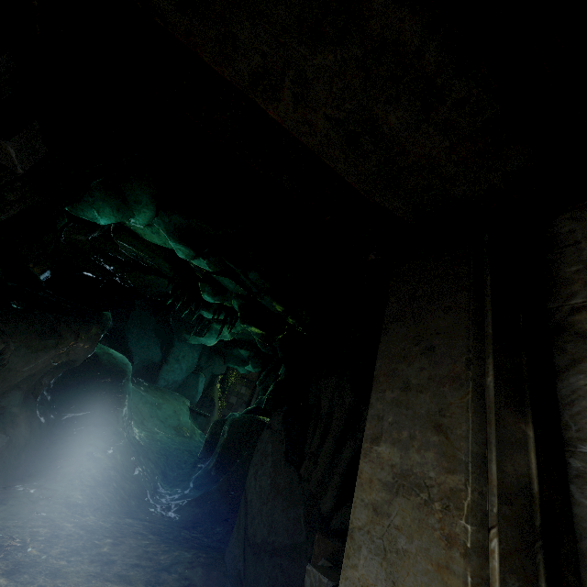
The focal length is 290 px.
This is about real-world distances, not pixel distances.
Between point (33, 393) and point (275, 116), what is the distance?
413 inches

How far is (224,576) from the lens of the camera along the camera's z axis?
4.47 metres

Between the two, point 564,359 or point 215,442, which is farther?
point 215,442

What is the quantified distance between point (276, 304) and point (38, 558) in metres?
10.4

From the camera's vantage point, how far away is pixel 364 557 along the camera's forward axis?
3.50ft

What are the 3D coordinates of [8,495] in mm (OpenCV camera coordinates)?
(-5485, 3895, 5652)

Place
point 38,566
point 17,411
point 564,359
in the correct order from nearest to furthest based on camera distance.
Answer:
1. point 564,359
2. point 38,566
3. point 17,411

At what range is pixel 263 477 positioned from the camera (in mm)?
4777

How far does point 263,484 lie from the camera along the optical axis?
15.3 ft

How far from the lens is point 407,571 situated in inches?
36.7

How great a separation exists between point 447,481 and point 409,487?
5.9 inches

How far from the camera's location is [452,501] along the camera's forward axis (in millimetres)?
927

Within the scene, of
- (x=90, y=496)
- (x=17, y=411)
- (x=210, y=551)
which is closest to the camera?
(x=210, y=551)

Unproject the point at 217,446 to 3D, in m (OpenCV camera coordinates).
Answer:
(-3.28, 6.61, 12.70)

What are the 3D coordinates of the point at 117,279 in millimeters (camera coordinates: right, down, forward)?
(-13568, -1098, 22672)

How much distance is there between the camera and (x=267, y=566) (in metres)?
3.76

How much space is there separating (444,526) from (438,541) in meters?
0.05

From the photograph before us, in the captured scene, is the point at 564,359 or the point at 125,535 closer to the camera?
the point at 564,359

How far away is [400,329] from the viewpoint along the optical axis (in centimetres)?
148

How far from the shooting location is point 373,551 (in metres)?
1.05

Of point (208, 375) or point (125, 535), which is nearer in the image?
point (125, 535)

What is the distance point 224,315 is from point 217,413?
18.4 meters

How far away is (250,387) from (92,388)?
27.6 m
